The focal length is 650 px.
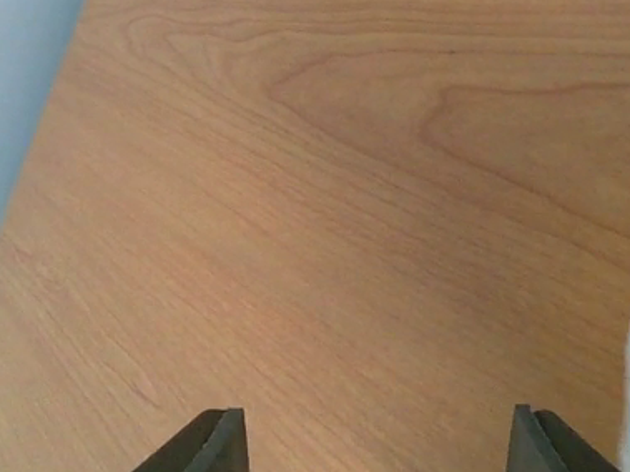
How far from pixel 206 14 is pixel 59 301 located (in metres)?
0.213

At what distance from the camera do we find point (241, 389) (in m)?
0.287

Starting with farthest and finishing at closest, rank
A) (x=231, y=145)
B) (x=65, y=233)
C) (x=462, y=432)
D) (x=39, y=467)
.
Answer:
(x=65, y=233) → (x=39, y=467) → (x=231, y=145) → (x=462, y=432)

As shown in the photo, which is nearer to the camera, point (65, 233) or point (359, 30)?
point (359, 30)

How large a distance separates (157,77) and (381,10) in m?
0.193

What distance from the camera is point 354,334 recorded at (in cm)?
24.5

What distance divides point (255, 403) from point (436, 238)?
11.0cm

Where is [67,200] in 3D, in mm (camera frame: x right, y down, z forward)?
(-175, -26, 477)

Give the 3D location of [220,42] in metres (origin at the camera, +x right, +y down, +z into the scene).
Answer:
(-0.053, -0.108, 0.366)

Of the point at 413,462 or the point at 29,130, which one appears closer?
the point at 413,462

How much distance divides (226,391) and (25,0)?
1.456 feet

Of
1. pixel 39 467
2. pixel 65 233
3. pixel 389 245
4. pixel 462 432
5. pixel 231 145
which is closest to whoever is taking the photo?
pixel 462 432

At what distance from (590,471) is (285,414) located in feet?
0.664

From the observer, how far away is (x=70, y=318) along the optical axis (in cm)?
42.9

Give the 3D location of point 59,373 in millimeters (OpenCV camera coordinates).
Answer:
(-159, 85, 424)

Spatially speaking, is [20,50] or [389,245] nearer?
[389,245]

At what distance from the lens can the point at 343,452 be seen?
23.8cm

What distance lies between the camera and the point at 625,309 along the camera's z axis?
17.2 cm

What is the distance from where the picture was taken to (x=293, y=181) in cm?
29.0

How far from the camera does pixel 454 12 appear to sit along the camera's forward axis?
24.0 cm

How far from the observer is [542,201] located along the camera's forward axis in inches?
7.77

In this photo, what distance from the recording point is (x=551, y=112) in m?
0.201
